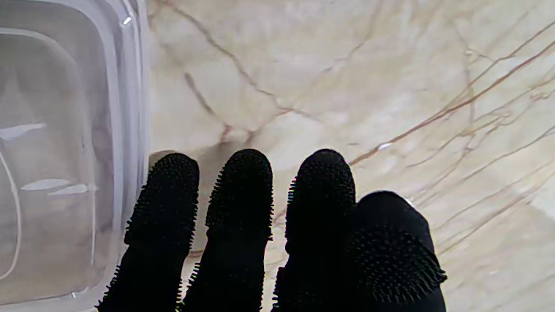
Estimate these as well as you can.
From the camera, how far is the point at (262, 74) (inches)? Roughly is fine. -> 5 inches or so.
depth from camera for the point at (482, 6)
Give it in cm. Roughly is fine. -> I'd say 15 centimeters.
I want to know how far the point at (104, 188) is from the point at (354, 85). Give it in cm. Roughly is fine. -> Just about 10 centimeters.
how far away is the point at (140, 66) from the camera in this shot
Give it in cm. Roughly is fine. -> Roughly 11 centimeters.
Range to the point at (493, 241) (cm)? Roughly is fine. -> 30 centimeters or so.
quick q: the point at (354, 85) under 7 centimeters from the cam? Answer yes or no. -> No.
